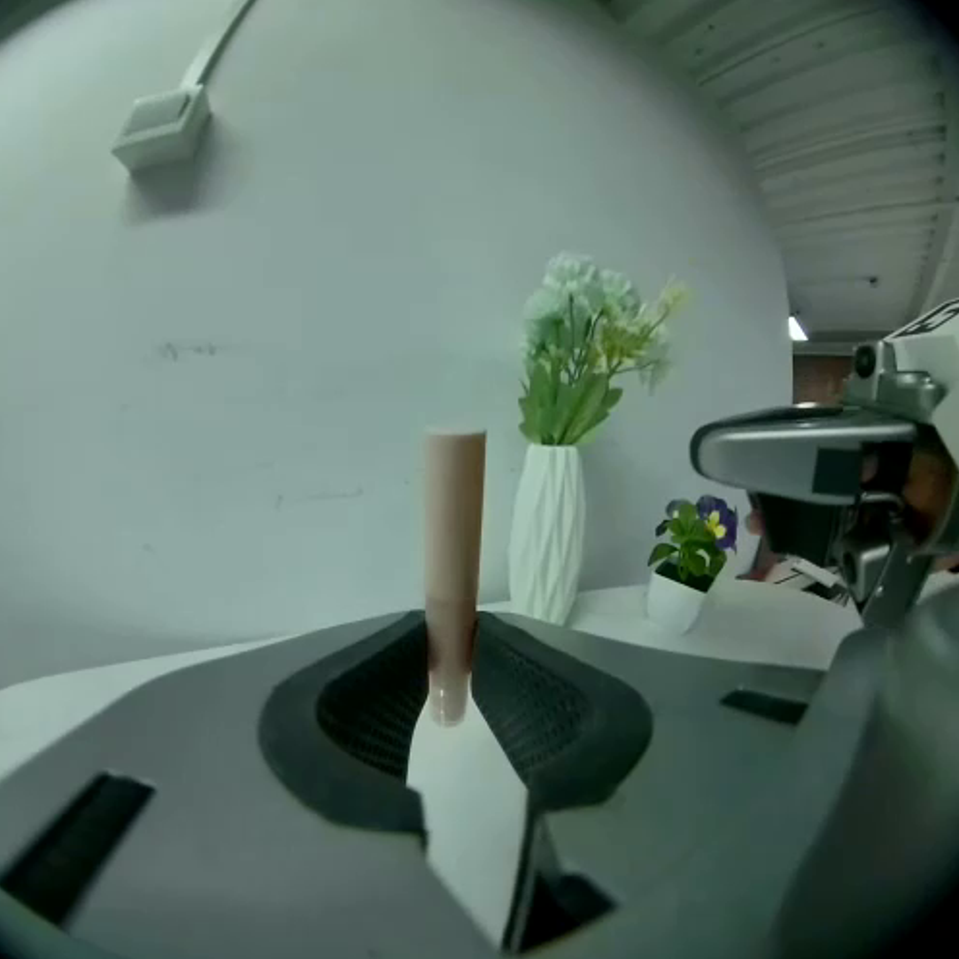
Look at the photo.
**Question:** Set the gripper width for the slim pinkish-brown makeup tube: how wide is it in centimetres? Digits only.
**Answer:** 1.7

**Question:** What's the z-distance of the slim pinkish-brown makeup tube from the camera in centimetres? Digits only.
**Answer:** 8.7

